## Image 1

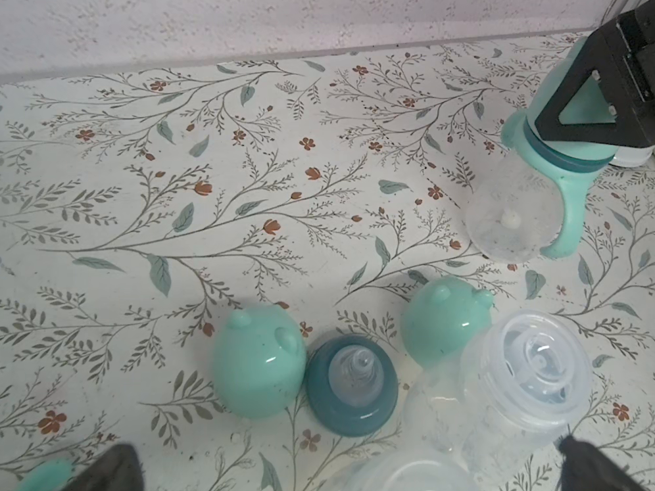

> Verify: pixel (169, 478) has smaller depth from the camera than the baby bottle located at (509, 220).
Yes
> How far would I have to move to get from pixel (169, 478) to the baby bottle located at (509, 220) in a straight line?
0.303m
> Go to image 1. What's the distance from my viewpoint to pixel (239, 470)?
0.297m
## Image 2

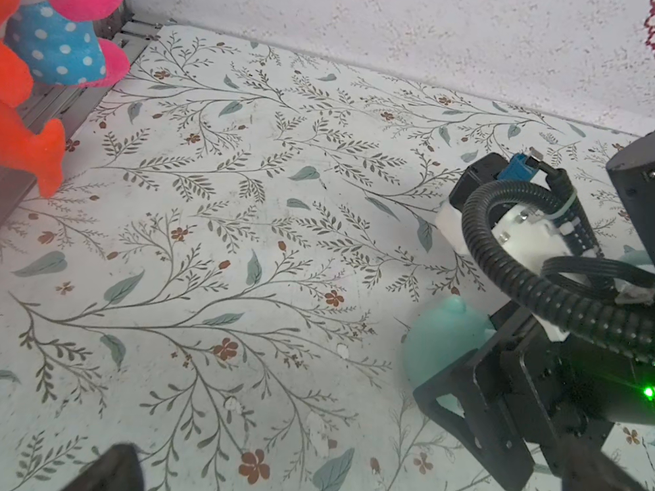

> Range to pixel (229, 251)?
0.373m
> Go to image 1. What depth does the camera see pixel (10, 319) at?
0.334m
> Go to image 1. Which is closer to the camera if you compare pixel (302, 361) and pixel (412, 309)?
Pixel (302, 361)
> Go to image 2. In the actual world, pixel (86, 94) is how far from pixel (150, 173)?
0.118m
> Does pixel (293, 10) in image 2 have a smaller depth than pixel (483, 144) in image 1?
No
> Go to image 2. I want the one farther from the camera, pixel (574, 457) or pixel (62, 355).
Pixel (62, 355)
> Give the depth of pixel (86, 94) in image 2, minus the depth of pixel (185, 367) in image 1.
0.122m
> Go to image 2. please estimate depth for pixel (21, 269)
0.345m
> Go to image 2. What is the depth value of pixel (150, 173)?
0.411m
